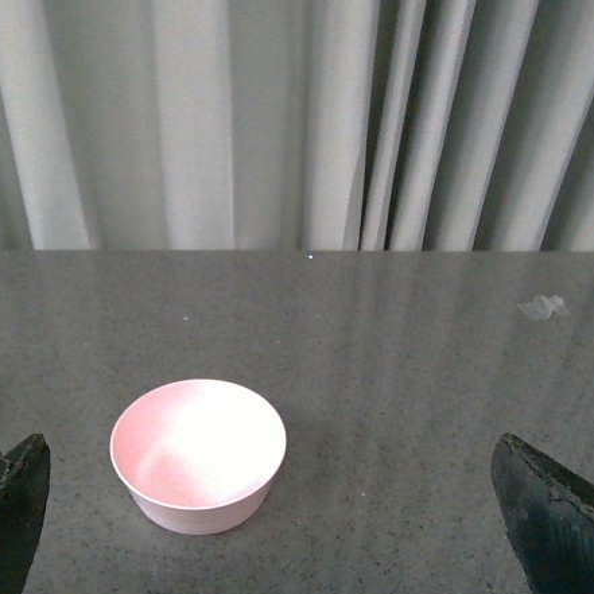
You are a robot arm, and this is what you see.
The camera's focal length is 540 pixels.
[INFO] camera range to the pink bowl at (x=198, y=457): 41.4 centimetres
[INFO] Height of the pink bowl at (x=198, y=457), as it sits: 3.8 centimetres
